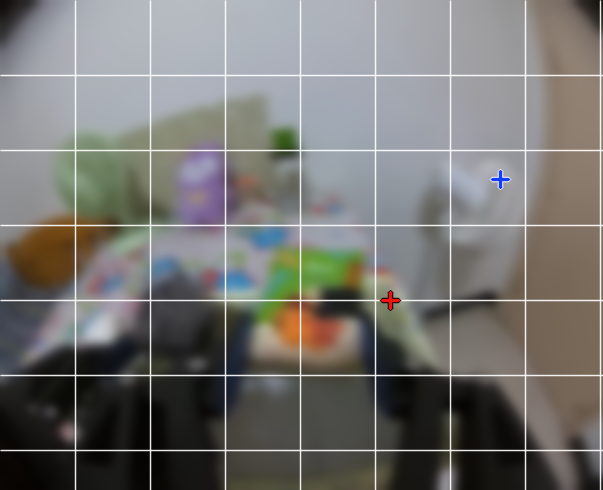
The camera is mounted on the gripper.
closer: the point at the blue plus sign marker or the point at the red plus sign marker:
point at the red plus sign marker
